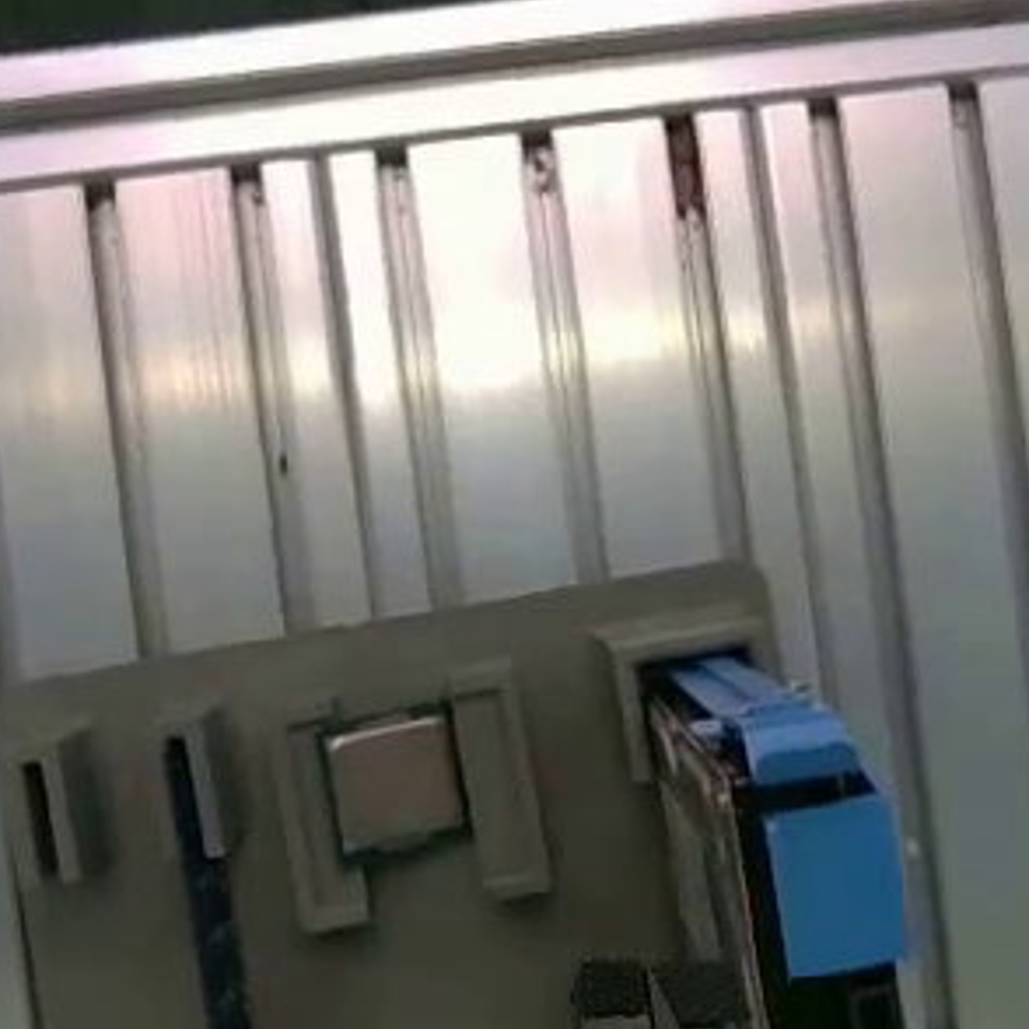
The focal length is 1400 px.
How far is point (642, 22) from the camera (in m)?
0.38
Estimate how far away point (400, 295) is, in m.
0.39
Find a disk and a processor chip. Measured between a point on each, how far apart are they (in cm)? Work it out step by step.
Disk: pixel (775, 806), depth ~ 21.9 cm
Processor chip: pixel (386, 782), depth ~ 35.7 cm
Difference in the image plane ~ 8.2 cm
Depth difference = 35.7 - 21.9 = 13.8 cm
Straight-line distance = sqrt(difference in the image plane**2 + depth difference**2) = sqrt(8.2**2 + 13.8**2) = 16.1 cm
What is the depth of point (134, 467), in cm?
37.9
